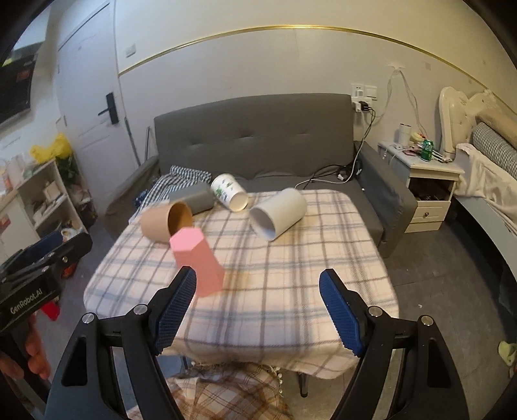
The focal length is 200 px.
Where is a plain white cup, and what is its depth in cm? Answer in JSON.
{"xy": [277, 213], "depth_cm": 34.6}
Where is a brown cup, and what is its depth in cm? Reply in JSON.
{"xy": [160, 222], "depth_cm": 34.4}
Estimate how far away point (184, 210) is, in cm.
41.1
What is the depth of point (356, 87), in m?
0.852
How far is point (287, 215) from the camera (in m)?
0.356
